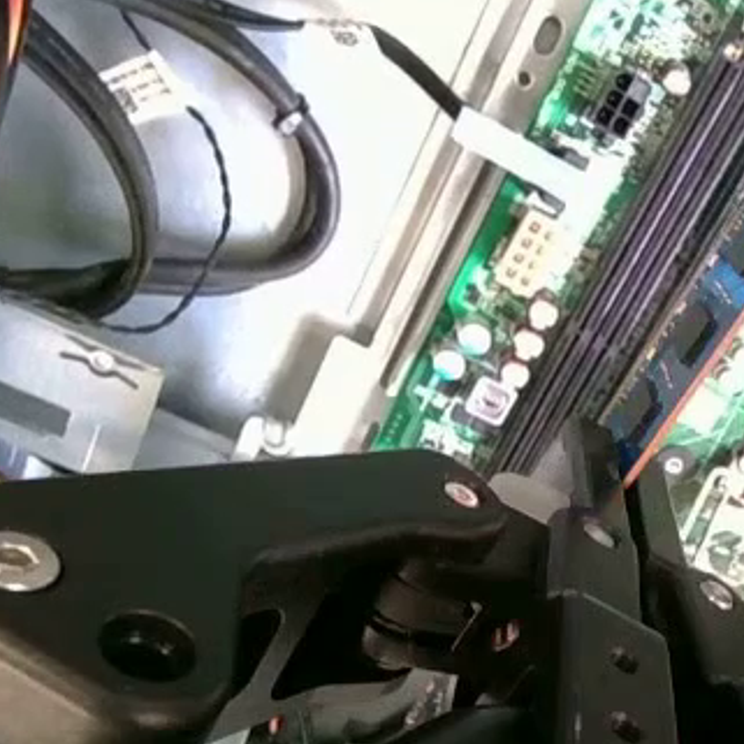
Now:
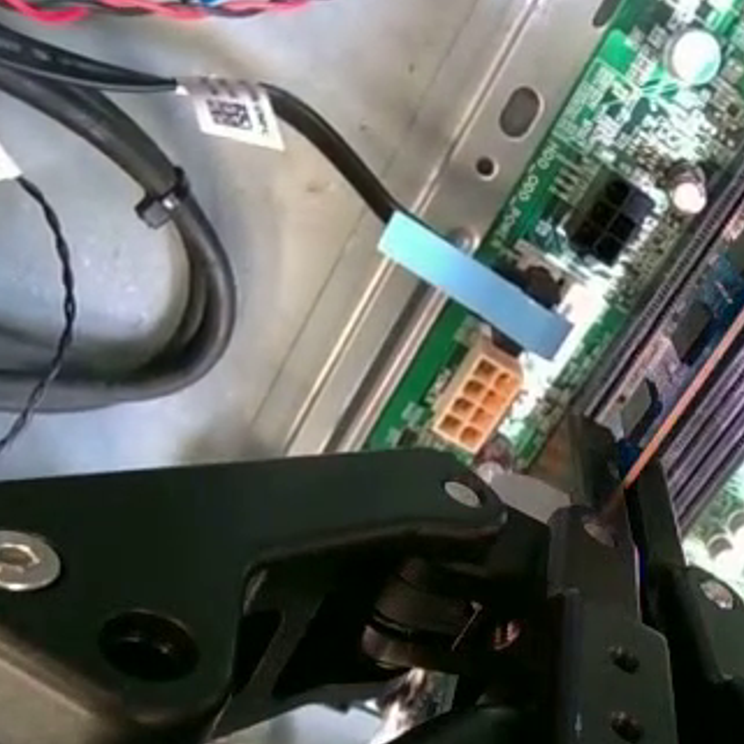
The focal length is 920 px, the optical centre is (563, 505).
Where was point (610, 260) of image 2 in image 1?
[623, 137]
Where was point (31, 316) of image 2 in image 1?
[186, 223]
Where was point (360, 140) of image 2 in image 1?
[429, 66]
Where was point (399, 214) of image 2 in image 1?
[466, 108]
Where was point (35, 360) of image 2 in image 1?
[192, 254]
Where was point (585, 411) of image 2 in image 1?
[611, 261]
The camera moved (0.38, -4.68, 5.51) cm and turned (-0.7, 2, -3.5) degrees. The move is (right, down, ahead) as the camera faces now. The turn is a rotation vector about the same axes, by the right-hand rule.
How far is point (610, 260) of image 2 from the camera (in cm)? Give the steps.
Same point in image 1: (623, 137)
Lens distortion: small
Without the rotation = (623, 137) rotated by (0.7, -2, 3.5) degrees = (614, 128)
Parallax in y = 128 - 260 = -132 px
Pixels from centre = 128 - 505 = -377 px
Depth = (focal length * move down - pixels from centre * move ahead) / parallax = (920 * (-4.68) - (-377) * 5.51) / (-132) = (-4305.6 - (-2077.27)) / (-132) = -2228.33 / (-132) = 16.9 cm
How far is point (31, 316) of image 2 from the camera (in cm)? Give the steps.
Same point in image 1: (186, 223)
Lens distortion: small
Without the rotation = (186, 223) rotated by (0.7, -2, 3.5) degrees = (165, 182)
Parallax in x = 165 - 31 = 134 px
Pixels from centre = 165 - 563 = -398 px
Depth = (focal length * move right - pixels from centre * move ahead) / parallax = (920 * 0.38 - (-398) * 5.51) / 134 = (349.6 - (-2192.98)) / 134 = 2542.58 / 134 = 19.0 cm
